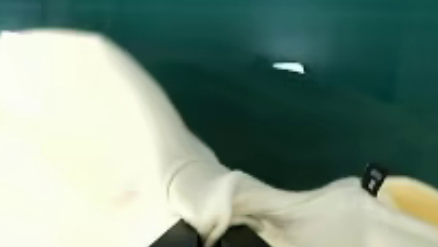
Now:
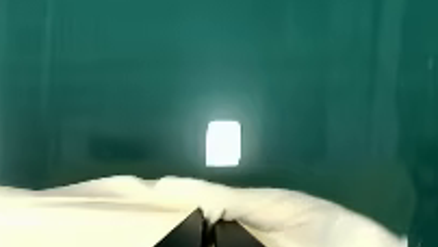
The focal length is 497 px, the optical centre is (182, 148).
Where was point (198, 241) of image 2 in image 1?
on the gripper
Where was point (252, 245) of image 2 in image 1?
on the gripper
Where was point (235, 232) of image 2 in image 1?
on the gripper
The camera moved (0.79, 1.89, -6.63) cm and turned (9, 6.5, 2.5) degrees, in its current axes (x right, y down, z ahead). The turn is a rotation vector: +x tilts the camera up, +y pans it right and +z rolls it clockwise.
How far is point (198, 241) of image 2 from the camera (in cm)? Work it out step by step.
Match in image 1: it moves with the camera, so can't triangulate
Depth ≈ 13.6 cm
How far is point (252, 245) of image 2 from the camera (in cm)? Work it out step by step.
Match in image 1: it moves with the camera, so can't triangulate
Depth ≈ 13.3 cm
